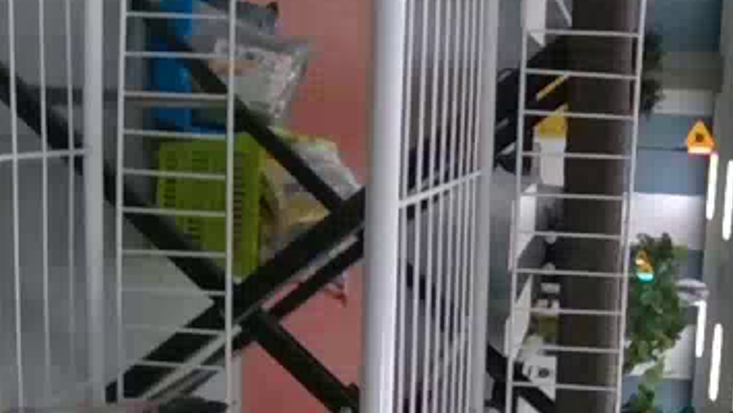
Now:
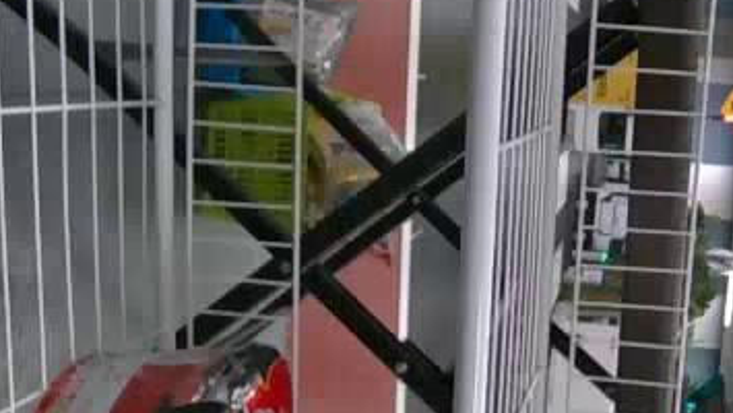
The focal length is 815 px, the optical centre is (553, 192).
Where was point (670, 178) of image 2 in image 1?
[602, 221]
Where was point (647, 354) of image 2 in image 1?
[583, 396]
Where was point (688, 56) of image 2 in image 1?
[617, 100]
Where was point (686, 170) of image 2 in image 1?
[619, 212]
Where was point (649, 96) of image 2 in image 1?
[579, 139]
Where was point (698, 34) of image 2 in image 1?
[626, 78]
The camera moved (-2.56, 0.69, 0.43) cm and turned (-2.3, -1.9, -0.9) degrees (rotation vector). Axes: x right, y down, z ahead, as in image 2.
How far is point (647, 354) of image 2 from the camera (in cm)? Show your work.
Same point in image 1: (583, 396)
Lens distortion: small
With the camera's turn undone = (583, 396) rotated by (2.3, 1.9, 0.9) degrees = (607, 363)
Shift in x = 607 - 647 = -40 px
Pixels from centre = 607 - 553 = 54 px
Depth = (focal length × move right - pixels from centre × move ahead) / shift = (815 × (-2.56) - 54 × 0.43) / (-40) = (-2086.4 - 23.22) / (-40) = -2109.62 / (-40) = 52.7 cm
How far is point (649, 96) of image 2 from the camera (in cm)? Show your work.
Same point in image 1: (579, 139)
Lens distortion: small
With the camera's turn undone = (579, 139) rotated by (2.3, 1.9, 0.9) degrees = (607, 107)
Shift in x = 607 - 649 = -42 px
Pixels from centre = 607 - 553 = 54 px
Depth = (focal length × move right - pixels from centre × move ahead) / shift = (815 × (-2.56) - 54 × 0.43) / (-42) = (-2086.4 - 23.22) / (-42) = -2109.62 / (-42) = 50.2 cm
